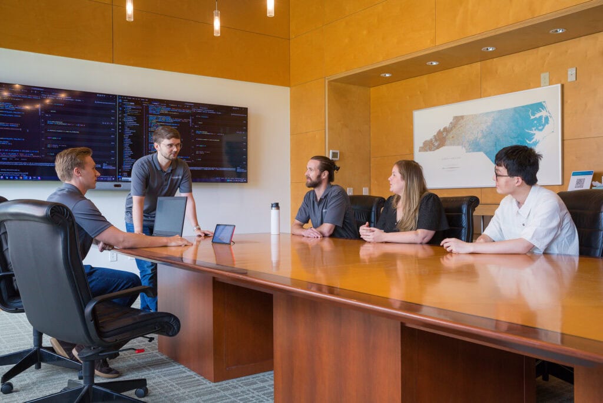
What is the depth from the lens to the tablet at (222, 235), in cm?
310.4
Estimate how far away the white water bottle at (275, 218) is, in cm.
380.5
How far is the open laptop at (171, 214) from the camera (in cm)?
331.6
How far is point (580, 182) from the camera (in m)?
4.496
